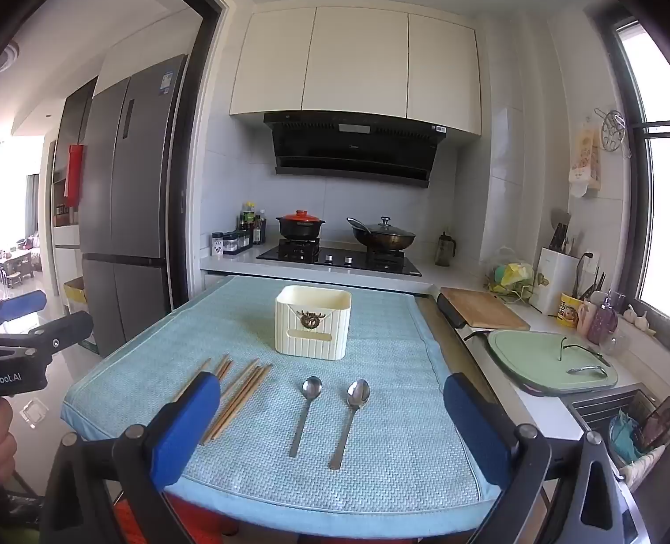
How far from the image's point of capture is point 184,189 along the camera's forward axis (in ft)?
3.250

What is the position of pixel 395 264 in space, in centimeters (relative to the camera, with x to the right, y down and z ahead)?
(28.8, -3.6, 128.0)

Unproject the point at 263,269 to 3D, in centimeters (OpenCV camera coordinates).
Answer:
(-30.1, -1.3, 111.6)

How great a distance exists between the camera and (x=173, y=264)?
3.540ft

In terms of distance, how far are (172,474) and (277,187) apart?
5.497 ft

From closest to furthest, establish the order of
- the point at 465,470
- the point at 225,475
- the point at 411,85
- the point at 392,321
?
the point at 225,475 → the point at 465,470 → the point at 392,321 → the point at 411,85

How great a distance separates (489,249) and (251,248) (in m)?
1.197

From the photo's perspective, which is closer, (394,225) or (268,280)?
(268,280)

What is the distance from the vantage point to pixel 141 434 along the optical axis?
5.8 centimetres

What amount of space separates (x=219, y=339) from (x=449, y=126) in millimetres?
1291

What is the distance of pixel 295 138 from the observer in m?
1.333

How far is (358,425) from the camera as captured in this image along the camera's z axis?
1.292 ft

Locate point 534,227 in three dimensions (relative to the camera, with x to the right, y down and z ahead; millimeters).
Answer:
(841, -206, 909)

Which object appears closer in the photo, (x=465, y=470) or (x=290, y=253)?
(x=465, y=470)

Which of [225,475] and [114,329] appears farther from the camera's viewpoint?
[114,329]

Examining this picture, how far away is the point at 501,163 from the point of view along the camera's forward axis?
99.2 cm

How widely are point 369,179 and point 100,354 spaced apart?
2190 millimetres

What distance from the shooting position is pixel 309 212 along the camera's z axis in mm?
1623

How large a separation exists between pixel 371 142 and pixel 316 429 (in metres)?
1.344

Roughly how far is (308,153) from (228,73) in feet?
2.117

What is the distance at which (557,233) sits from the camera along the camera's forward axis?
0.774 metres

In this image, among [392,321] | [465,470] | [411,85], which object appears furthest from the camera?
[411,85]

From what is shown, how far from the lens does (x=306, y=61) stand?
1.059 m
